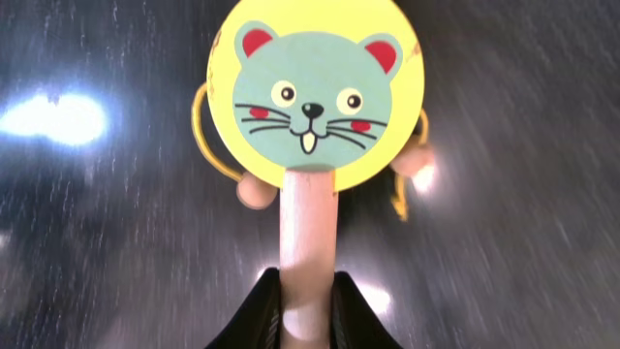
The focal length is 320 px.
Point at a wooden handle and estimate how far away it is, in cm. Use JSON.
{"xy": [308, 198], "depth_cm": 7.7}
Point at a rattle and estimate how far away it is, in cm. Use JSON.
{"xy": [313, 87], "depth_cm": 7.2}
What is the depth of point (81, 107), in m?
0.100
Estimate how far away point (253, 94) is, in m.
0.074
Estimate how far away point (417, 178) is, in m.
0.102
